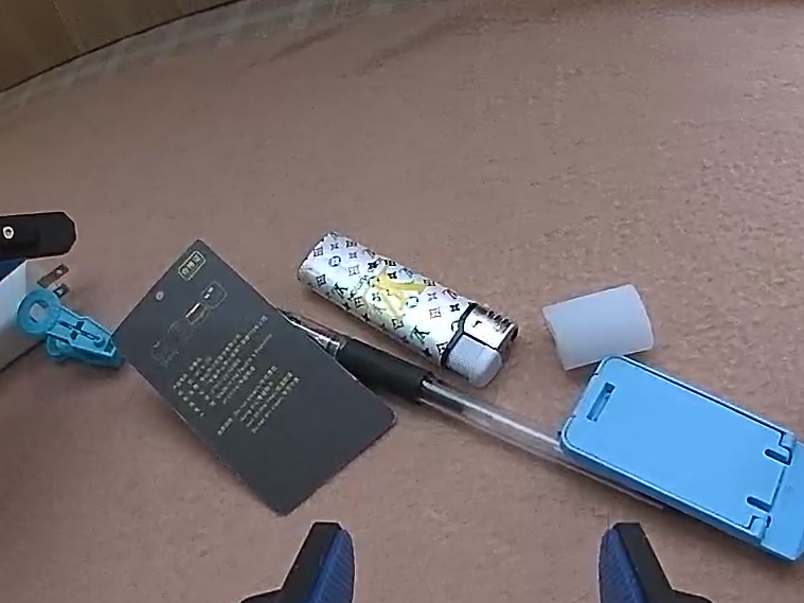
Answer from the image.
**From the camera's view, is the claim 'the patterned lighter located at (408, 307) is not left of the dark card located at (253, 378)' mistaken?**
no

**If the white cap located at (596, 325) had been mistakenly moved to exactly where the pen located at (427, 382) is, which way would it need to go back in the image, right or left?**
right

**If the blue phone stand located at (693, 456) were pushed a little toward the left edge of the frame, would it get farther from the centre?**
no

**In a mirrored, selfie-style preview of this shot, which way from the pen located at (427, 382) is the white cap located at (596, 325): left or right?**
left

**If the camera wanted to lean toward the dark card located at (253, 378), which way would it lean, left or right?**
left

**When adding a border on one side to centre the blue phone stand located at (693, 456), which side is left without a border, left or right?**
left

